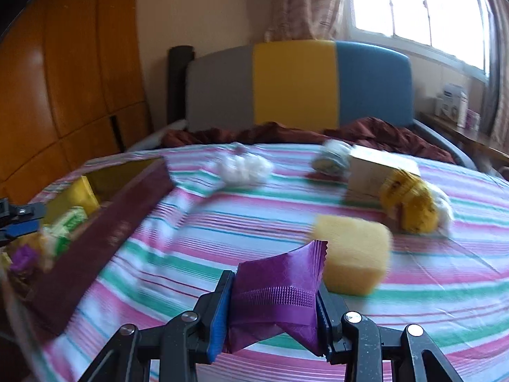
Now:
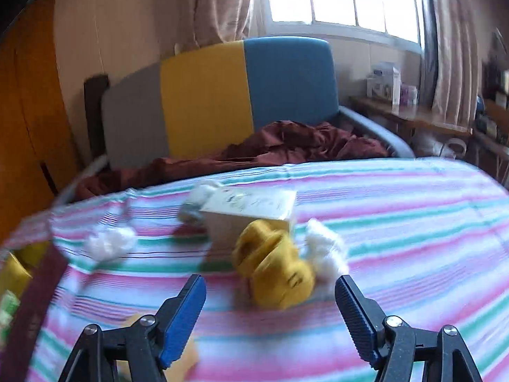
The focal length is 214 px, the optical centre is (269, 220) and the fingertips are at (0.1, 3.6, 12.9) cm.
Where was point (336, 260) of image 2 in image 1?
[448, 210]
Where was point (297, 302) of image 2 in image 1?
[427, 232]
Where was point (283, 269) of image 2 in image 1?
[430, 199]
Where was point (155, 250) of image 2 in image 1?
[290, 185]
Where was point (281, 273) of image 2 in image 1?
[427, 200]
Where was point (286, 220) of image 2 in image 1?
[417, 175]
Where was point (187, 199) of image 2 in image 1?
[324, 150]
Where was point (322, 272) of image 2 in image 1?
[439, 216]
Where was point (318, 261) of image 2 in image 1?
[438, 207]
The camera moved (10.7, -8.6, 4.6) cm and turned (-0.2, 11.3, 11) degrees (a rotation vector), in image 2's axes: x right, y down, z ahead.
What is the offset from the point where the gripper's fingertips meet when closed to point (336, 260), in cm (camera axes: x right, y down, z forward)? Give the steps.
Match in image 1: (448, 210)
Lens distortion: too large to triangulate
Estimated depth: about 17.9 cm
Right of the camera: about 5.9 cm
Down from the camera: about 3.6 cm
From the fingertips = (right, down, depth) - fingertips = (5.9, 3.6, 17.9) - (0.1, 3.6, 12.9) = (5.8, 0.0, 5.0) cm
Between the fingers? no
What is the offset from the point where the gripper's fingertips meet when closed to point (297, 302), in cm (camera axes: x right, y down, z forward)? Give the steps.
Match in image 1: (427, 232)
Lens distortion: too large to triangulate
Estimated depth: about 16.1 cm
Right of the camera: about 2.2 cm
Down from the camera: about 6.6 cm
From the fingertips = (right, down, depth) - fingertips = (2.2, 6.6, 16.1) - (0.1, 3.6, 12.9) = (2.1, 3.0, 3.2) cm
Between the fingers? no
